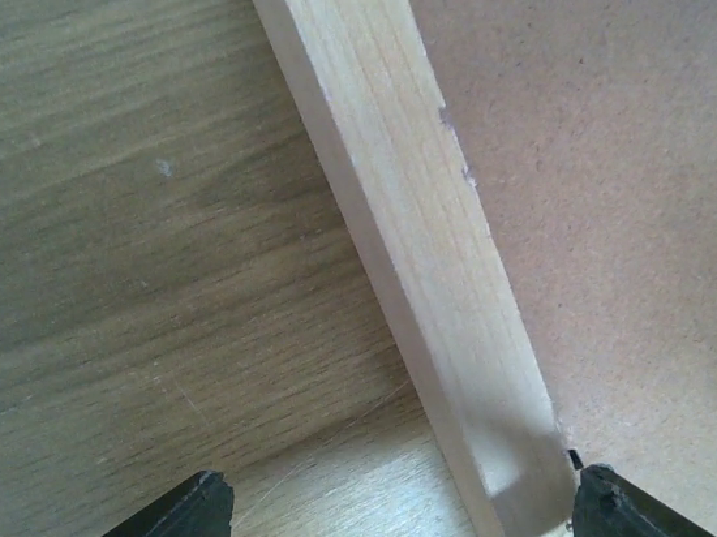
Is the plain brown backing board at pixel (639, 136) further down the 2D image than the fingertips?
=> nope
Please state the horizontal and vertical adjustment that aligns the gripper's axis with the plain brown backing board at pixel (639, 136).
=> right by 0.047 metres, up by 0.061 metres
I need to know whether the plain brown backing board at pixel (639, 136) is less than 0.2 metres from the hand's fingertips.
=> yep
